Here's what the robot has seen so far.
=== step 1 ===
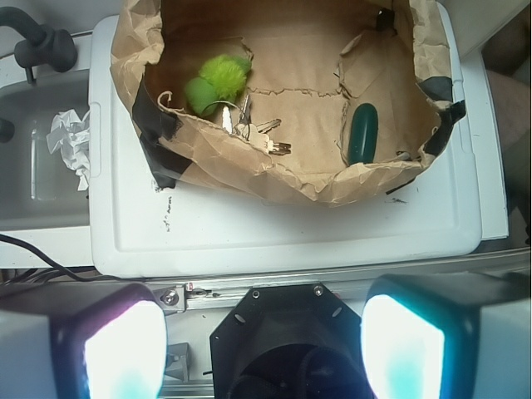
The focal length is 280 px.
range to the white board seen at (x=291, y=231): 28.1 centimetres
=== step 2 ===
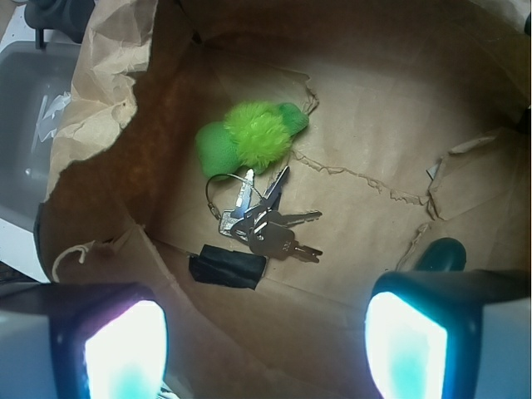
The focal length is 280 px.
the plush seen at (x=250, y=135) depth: 16.9 centimetres
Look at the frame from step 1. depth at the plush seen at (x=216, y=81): 25.8 centimetres
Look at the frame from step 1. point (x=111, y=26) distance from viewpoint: 30.1 centimetres
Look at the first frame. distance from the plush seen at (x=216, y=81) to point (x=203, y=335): 25.2 centimetres
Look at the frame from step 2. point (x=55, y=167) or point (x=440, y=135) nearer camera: Point (x=55, y=167)
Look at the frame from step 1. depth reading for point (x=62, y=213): 31.0 centimetres
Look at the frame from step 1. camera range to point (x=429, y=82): 17.9 centimetres
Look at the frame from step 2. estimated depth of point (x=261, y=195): 19.9 centimetres
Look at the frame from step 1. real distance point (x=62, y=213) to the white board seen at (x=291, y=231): 26.4 centimetres
